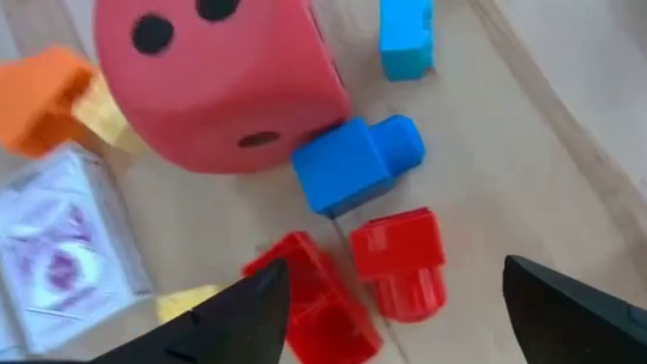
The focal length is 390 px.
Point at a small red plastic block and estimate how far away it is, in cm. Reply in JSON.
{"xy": [334, 339], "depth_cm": 16.8}
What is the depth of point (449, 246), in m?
0.20
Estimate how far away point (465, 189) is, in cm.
19.7
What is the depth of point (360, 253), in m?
0.14
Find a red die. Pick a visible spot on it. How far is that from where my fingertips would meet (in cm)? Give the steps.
Where the fingertips would meet: pixel (406, 280), depth ~ 10.9 cm
Red die: pixel (219, 70), depth ~ 13.6 cm
Forward = object depth - fingertip depth = 13.6 - 10.9 = 2.7 cm
Right of the fingertips ~ -6.2 cm
Down from the fingertips ~ -6.9 cm
Distance = sqrt(forward**2 + right**2 + down**2) = sqrt(2.7**2 + (-6.2)**2 + (-6.9)**2) = 9.7 cm
